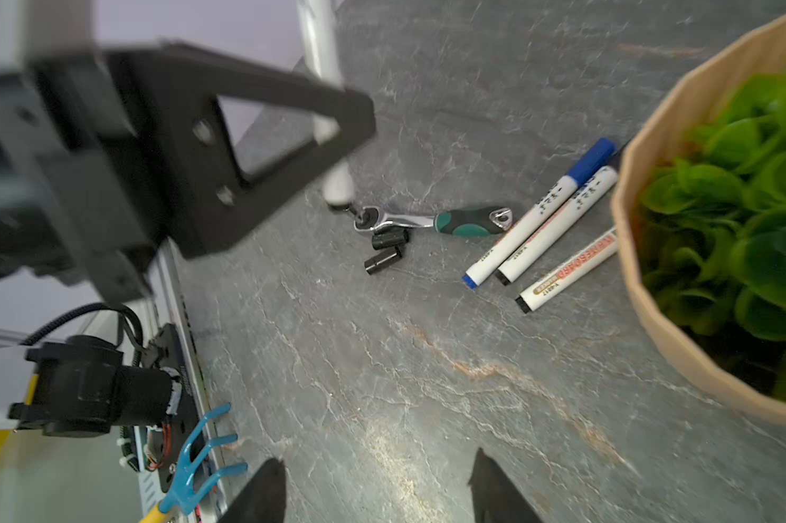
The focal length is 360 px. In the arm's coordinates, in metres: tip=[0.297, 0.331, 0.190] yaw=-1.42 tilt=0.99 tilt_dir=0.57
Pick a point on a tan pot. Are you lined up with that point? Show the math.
Tan pot: at (778, 44)
Spot straight below the gripper: (517, 451)
Offset right in the picture: about 0.136 m
Offset up in the picture: about 0.132 m
Picture right, in the arm's axes = (cos(yaw), sin(yaw)) = (cos(-1.42), sin(-1.42)) = (0.150, -0.989)
Picture up, in the arm's axes = (-sin(yaw), cos(yaw)) = (0.989, 0.150)
Move = offset right * picture right + offset up * picture up = 0.136 * (0.150, -0.989) + 0.132 * (0.989, 0.150) = (0.151, -0.115) m
Goal = tip + move = (0.297, 0.331) + (0.151, -0.115) = (0.448, 0.216) m
Distance to move = sqrt(0.151^2 + (-0.115)^2) = 0.190 m
Lined up (within 0.02 m)? 0.190 >= 0.02, so no
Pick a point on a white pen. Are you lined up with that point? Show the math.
White pen: at (592, 191)
Spot straight below the gripper: (517, 451)
Offset right in the picture: about 0.077 m
Offset up in the picture: about 0.155 m
Picture right, in the arm's axes = (cos(yaw), sin(yaw)) = (cos(-1.42), sin(-1.42)) = (0.150, -0.989)
Picture up, in the arm's axes = (-sin(yaw), cos(yaw)) = (0.989, 0.150)
Move = offset right * picture right + offset up * picture up = 0.077 * (0.150, -0.989) + 0.155 * (0.989, 0.150) = (0.165, -0.053) m
Goal = tip + move = (0.297, 0.331) + (0.165, -0.053) = (0.462, 0.278) m
Distance to move = sqrt(0.165^2 + (-0.053)^2) = 0.173 m
Lined up (within 0.02 m)? 0.173 >= 0.02, so no
